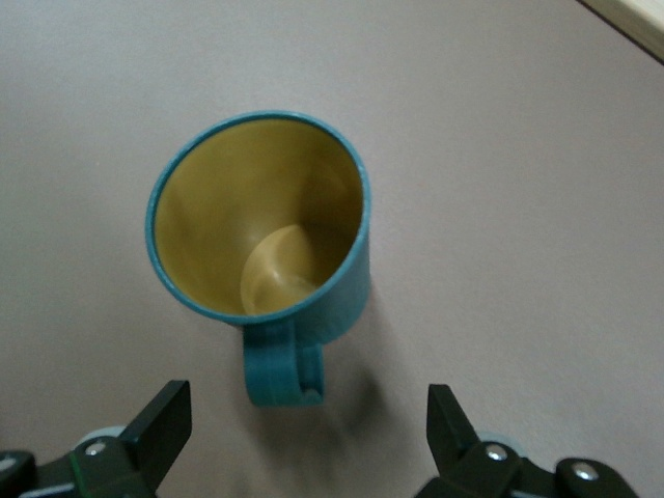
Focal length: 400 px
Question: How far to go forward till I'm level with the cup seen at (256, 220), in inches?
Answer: The cup seen at (256, 220): 2.5in.

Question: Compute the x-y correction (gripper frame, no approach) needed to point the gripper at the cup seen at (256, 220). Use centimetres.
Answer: The gripper should go 3.3cm to the left and 7.5cm up.

